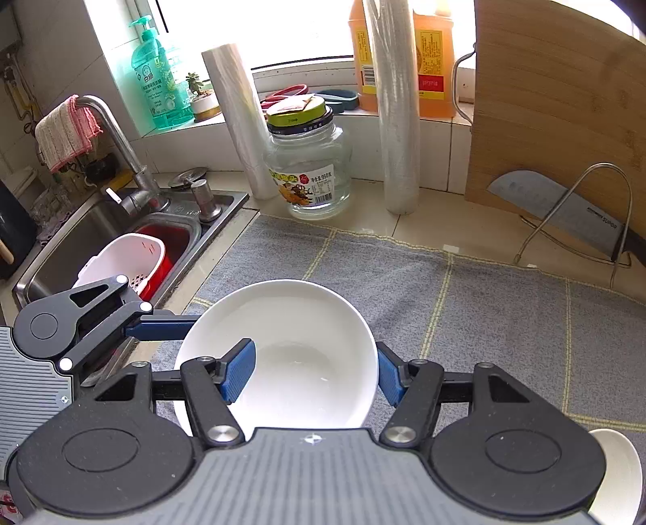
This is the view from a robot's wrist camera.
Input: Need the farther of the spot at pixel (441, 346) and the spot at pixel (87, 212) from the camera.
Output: Comparing the spot at pixel (87, 212) and the spot at pixel (441, 346), the more distant object is the spot at pixel (87, 212).
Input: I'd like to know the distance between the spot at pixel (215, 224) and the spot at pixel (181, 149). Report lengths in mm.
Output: Between the spot at pixel (215, 224) and the spot at pixel (181, 149), the distance is 270 millimeters.
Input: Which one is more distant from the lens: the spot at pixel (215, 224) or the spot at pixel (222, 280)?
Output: Of the two, the spot at pixel (215, 224) and the spot at pixel (222, 280), the farther is the spot at pixel (215, 224).
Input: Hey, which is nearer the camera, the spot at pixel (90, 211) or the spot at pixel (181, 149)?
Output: Between the spot at pixel (90, 211) and the spot at pixel (181, 149), the one more in the foreground is the spot at pixel (181, 149).
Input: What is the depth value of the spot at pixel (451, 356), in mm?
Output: The estimated depth of the spot at pixel (451, 356) from the camera is 242 millimeters.
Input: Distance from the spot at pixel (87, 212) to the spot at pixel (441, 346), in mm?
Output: A straight line from the spot at pixel (441, 346) to the spot at pixel (87, 212) would be 925 millimeters long.
